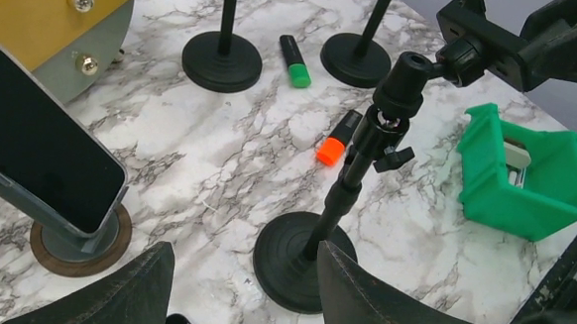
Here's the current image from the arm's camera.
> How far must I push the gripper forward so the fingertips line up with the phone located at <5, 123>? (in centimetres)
13.0
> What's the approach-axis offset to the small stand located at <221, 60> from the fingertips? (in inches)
15.9
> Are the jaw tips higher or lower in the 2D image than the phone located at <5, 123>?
lower
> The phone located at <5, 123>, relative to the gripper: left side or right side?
left
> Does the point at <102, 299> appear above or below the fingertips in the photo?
below
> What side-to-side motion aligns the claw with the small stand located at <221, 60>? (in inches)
left: 1.9
